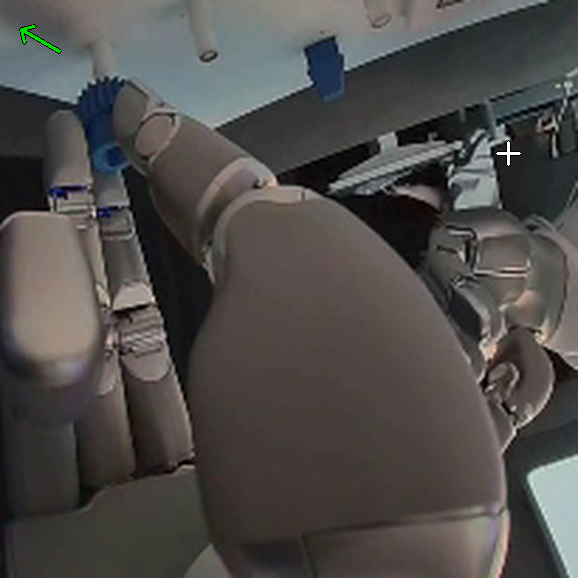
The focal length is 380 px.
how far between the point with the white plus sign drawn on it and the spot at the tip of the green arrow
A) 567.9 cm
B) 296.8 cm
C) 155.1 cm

C

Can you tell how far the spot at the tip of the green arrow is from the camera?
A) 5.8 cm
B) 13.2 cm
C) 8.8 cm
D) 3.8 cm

C

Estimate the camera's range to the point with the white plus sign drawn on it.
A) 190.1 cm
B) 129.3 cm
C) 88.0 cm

B

